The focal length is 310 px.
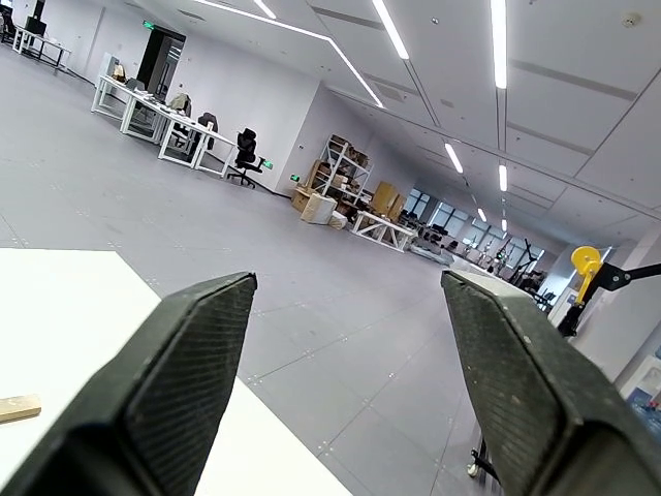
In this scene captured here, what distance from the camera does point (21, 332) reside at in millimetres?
444

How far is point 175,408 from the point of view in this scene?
0.212 feet

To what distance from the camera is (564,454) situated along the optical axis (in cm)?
6.3

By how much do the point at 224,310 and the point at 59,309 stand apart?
0.615m

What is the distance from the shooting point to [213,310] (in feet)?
0.250

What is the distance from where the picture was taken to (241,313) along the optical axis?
0.310 ft

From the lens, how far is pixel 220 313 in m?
0.080

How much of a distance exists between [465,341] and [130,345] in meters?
0.079

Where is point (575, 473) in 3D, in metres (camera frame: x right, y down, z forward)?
(0.048, 0.044, 0.064)

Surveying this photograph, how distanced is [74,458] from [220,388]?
0.034 metres

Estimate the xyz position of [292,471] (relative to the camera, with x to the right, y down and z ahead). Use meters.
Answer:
(-0.070, 0.296, 0.447)

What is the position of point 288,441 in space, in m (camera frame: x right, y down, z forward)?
(-0.083, 0.278, 0.488)

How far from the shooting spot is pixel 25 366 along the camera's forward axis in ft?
1.326

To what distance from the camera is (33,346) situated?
0.434 meters

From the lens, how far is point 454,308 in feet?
0.302
